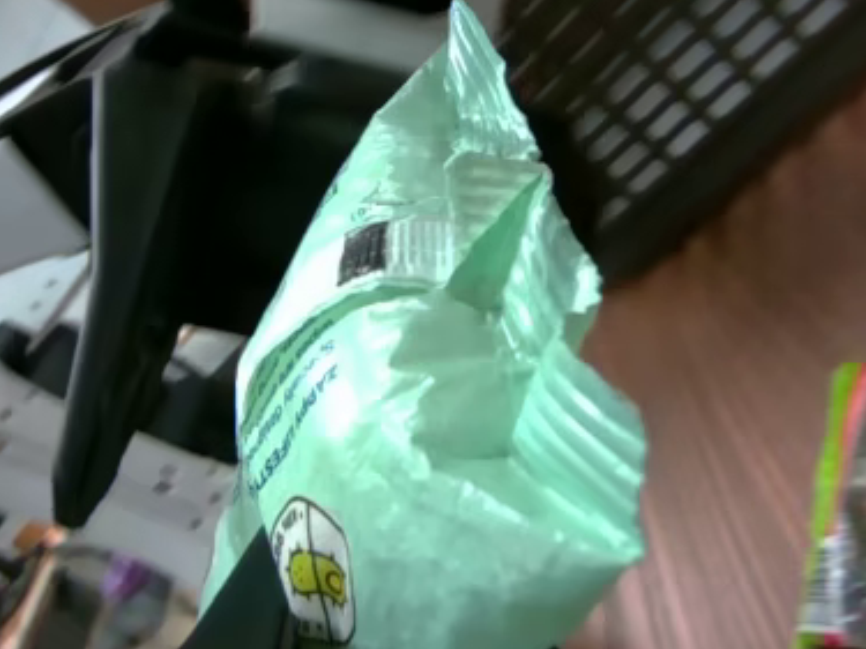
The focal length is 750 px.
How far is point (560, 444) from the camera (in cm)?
6.5
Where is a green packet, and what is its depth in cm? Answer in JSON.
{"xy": [439, 444], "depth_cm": 6.4}
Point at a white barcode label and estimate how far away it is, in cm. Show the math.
Location: (820, 620)
Edges: (819, 632), (822, 539)
Size in the image = sqrt((822 - 819)^2 + (632 - 539)^2) = 93 px
Actual size: about 3.7 cm
Depth = focal length * actual size / size in the image = 750 * 3.7 / 93 = 29.8 cm
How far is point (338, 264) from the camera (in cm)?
7.9
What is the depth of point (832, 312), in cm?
40.7
